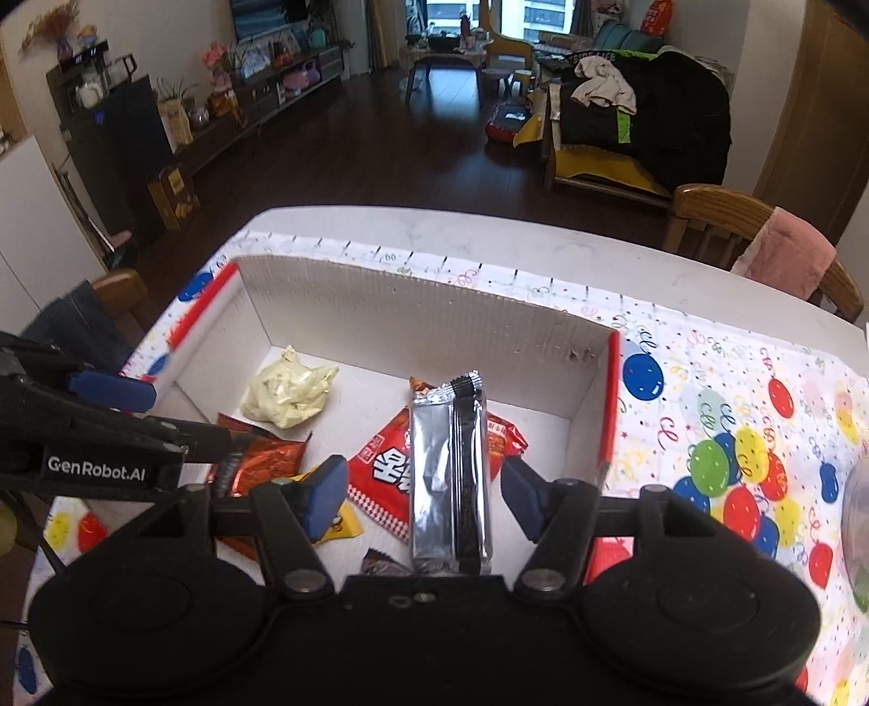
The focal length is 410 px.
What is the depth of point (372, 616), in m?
0.05
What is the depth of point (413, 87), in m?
2.99
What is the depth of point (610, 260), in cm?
42.3
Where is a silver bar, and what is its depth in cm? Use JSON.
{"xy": [448, 478], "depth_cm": 23.6}
